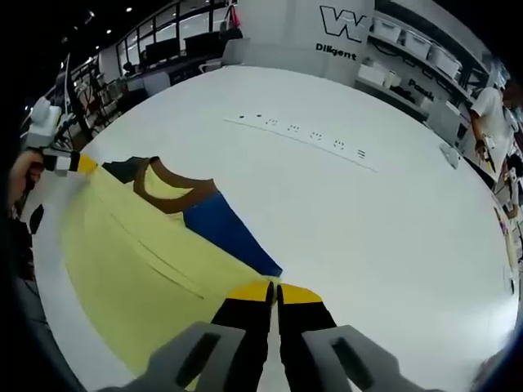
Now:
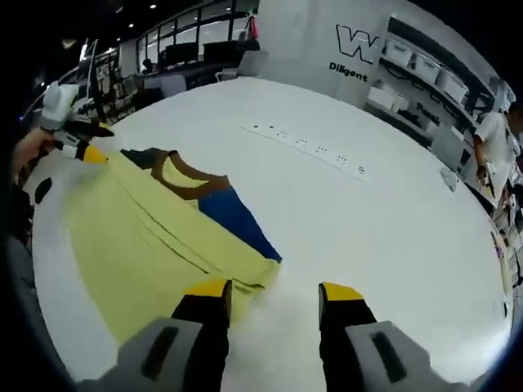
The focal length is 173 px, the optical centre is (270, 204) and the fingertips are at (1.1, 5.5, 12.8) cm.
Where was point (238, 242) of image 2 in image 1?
[228, 258]
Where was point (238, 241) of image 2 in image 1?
[228, 257]
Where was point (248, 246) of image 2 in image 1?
[240, 262]
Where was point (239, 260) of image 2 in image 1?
[232, 280]
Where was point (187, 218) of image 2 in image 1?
[171, 236]
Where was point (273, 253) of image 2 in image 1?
[271, 265]
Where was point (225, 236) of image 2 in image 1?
[214, 252]
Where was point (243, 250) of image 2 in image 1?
[235, 267]
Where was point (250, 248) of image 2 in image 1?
[242, 264]
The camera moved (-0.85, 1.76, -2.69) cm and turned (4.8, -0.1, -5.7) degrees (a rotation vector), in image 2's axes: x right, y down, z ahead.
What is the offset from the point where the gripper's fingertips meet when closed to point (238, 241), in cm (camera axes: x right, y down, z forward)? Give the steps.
Match in image 1: (228, 257)
Lens distortion: small
Corrected for the turn = (228, 257) rotated by (-4.8, 0.1, 5.7) degrees = (221, 269)
Parallax in y = 269 - 241 = 28 px
Pixels from centre = 269 - 204 = 65 px
Depth = (focal length · move down - pixels from centre · move ahead) / parallax = (173 · 1.76 - 65 · (-2.69)) / 28 = (304.48 - (-174.85)) / 28 = 479.33 / 28 = 17.1 cm
Right of the camera ≈ -3.3 cm
Down from the camera ≈ 3.8 cm
From the fingertips = (right, down, depth) - fingertips = (-3.3, 3.8, 17.1) - (1.1, 5.5, 12.8) = (-4.4, -1.7, 4.3) cm
Between the fingers? no
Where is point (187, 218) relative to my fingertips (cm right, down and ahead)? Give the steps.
Match in image 1: (171, 236)
Lens distortion: large, but it mostly cancels out here
Corrected for the turn = (171, 236) rotated by (-4.8, 0.1, 5.7) degrees = (166, 241)
Parallax in y = 241 - 218 = 23 px
Pixels from centre = 241 - 204 = 37 px
Depth = (focal length · move down - pixels from centre · move ahead) / parallax = (173 · 1.76 - 37 · (-2.69)) / 23 = (304.48 - (-99.53)) / 23 = 404.01 / 23 = 17.6 cm
Right of the camera ≈ -9.3 cm
Down from the camera ≈ 1.6 cm
From the fingertips = (right, down, depth) - fingertips = (-9.3, 1.6, 17.6) - (1.1, 5.5, 12.8) = (-10.4, -3.9, 4.8) cm
Between the fingers? no
